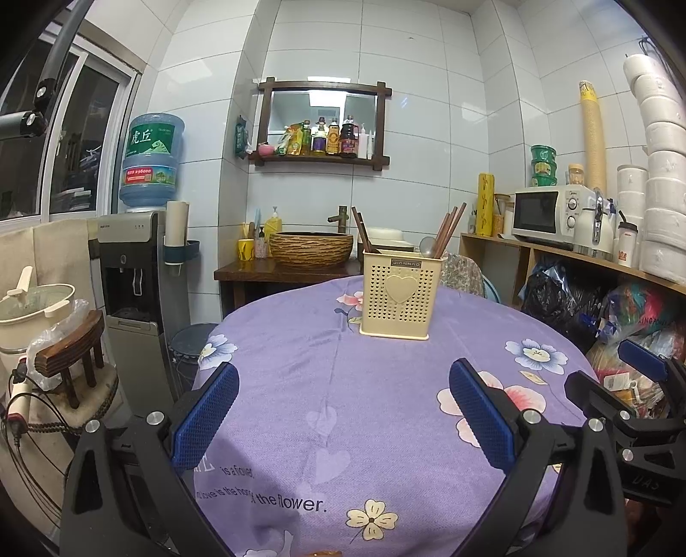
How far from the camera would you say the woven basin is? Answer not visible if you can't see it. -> 1030mm
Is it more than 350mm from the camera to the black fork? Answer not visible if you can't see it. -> not visible
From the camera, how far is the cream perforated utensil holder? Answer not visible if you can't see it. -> 455mm
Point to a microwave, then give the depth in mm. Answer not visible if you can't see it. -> x=548, y=214, 844mm
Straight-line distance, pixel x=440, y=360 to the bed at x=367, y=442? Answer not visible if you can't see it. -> not visible
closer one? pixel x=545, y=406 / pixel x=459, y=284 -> pixel x=545, y=406
